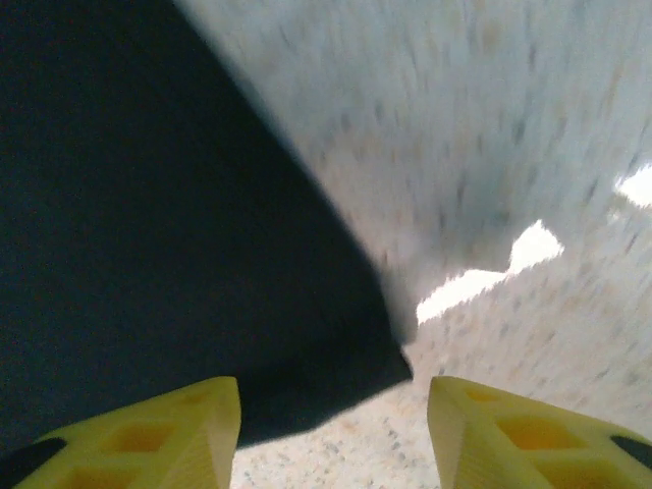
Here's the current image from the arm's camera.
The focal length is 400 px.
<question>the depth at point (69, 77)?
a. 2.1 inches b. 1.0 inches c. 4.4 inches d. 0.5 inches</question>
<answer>c</answer>
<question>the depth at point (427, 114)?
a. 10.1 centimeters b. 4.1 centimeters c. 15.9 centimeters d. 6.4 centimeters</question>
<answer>a</answer>
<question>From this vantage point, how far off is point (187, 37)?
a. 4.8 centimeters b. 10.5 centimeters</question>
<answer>b</answer>
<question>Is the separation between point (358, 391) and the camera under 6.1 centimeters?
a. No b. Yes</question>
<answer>a</answer>
